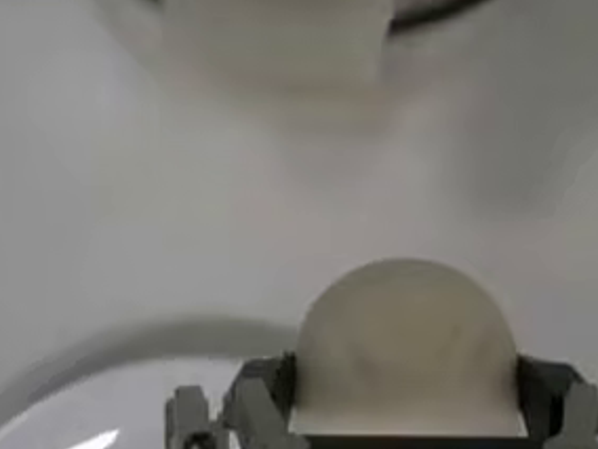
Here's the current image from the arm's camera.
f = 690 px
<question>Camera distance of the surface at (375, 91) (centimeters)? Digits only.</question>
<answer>48.4</answer>
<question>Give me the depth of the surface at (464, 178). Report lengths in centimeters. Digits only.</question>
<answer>47.1</answer>
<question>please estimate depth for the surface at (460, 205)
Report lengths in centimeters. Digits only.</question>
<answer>46.7</answer>
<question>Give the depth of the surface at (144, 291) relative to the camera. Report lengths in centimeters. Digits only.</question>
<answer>44.8</answer>
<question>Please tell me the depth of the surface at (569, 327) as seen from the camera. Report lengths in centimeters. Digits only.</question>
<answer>45.2</answer>
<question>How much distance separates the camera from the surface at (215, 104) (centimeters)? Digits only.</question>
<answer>47.8</answer>
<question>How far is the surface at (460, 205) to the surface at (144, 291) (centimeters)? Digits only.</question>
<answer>21.6</answer>
